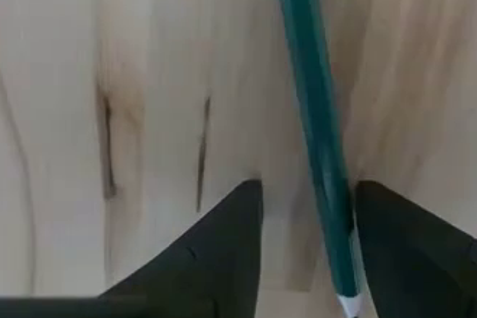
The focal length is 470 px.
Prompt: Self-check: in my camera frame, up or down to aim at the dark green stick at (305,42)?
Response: up

